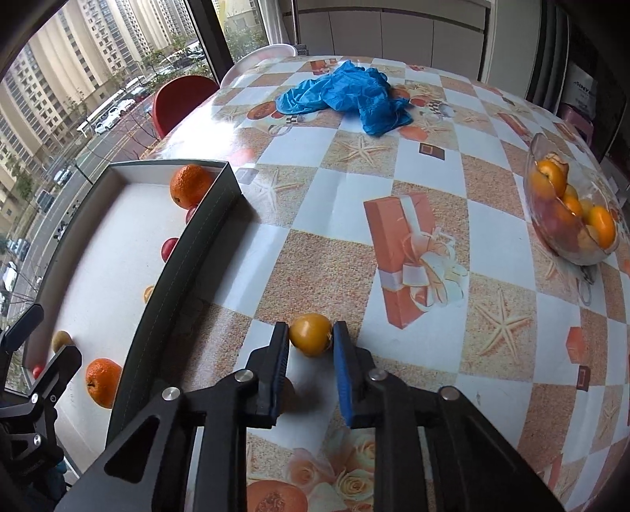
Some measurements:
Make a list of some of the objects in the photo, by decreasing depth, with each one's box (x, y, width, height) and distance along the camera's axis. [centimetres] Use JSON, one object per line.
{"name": "red chair", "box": [152, 75, 67, 63], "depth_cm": 59.6}
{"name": "blue cloth", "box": [276, 61, 136, 74], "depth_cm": 20.1}
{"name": "orange", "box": [170, 164, 44, 46], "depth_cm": 16.0}
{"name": "small red fruit", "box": [161, 237, 17, 25], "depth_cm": 15.2}
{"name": "orange", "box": [289, 314, 43, 43], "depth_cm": 11.2}

